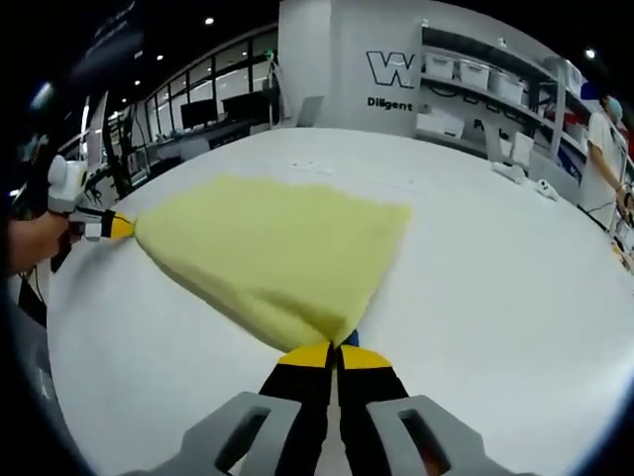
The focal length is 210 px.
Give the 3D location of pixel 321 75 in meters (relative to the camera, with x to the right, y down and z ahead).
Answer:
(-0.071, -1.913, 1.748)

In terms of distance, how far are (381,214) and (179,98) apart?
5.909 metres

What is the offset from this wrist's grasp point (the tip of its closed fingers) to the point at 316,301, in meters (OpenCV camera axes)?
(-0.019, -0.019, 0.012)

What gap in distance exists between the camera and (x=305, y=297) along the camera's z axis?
14.3 cm

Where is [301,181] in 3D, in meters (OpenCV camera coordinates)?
(-0.043, -0.110, 0.333)

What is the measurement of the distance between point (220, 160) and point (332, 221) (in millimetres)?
474

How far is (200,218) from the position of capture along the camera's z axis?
234mm

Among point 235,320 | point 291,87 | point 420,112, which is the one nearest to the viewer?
point 235,320

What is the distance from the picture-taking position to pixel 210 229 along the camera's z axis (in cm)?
21.4

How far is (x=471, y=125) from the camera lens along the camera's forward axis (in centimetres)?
165.9

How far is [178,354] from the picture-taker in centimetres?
10.9

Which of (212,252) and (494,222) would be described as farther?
(494,222)

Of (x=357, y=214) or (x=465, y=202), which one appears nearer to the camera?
(x=357, y=214)

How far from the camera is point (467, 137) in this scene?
1763 mm

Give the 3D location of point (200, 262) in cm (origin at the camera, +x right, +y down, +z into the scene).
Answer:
(-12.0, 1.3, 17.2)

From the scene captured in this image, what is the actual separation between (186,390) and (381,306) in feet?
0.503

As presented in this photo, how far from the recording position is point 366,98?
1.978 meters

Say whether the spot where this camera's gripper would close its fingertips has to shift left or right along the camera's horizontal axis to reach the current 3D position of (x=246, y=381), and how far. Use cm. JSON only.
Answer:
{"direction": "left", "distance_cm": 6.1}

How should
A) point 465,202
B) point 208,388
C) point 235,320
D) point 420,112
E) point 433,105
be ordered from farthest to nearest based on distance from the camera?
1. point 433,105
2. point 420,112
3. point 465,202
4. point 235,320
5. point 208,388

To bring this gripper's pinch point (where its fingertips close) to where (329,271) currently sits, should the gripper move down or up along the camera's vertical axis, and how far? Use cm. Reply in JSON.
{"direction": "up", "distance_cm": 3.7}

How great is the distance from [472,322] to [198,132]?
2647 mm

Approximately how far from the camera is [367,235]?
21.1 cm

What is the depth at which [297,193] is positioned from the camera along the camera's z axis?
0.288m

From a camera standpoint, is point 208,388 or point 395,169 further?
point 395,169

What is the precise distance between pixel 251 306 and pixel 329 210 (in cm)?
15.2

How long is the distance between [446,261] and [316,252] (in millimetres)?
128

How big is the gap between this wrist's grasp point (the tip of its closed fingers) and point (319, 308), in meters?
0.024
